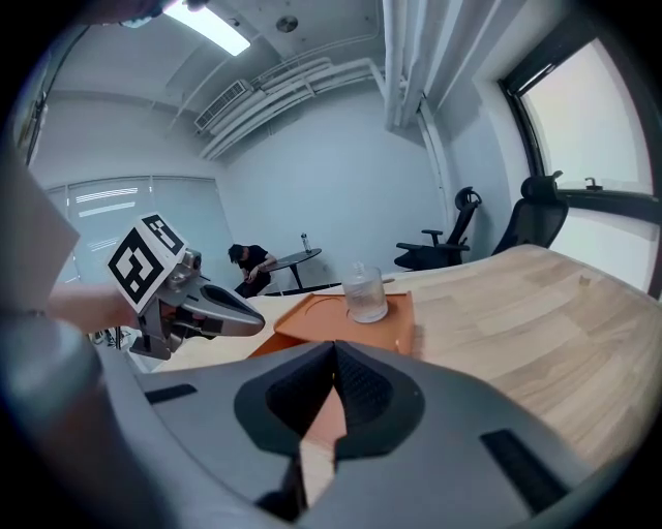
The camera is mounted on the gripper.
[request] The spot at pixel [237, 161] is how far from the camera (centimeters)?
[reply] 209.8
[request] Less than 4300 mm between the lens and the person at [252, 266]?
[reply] Yes.
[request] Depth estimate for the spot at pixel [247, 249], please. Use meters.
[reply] 1.924
